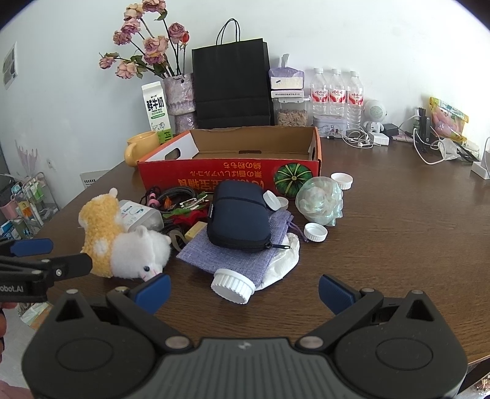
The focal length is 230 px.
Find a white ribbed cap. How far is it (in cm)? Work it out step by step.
Position in the image: (230, 284)
Edges: (214, 278), (251, 294)
Size in pixels = √((251 - 214)² + (294 - 278)²) = 40 px
Physical size ≈ 3.7 cm
Depth = focal length · physical size / size in pixels = 230 · 3.7 / 40 = 21.3 cm
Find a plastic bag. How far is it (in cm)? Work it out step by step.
Position in the image: (318, 200)
Edges: (319, 176), (319, 223)
Size in pixels = 223 - 176 = 47 px
Physical size ≈ 6.1 cm
Depth = focal length · physical size / size in pixels = 230 · 6.1 / 47 = 29.9 cm
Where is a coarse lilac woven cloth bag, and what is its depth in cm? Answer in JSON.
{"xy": [208, 257], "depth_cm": 25.0}
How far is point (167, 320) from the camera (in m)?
0.204
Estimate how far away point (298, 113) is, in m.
0.646
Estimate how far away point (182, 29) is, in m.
0.490
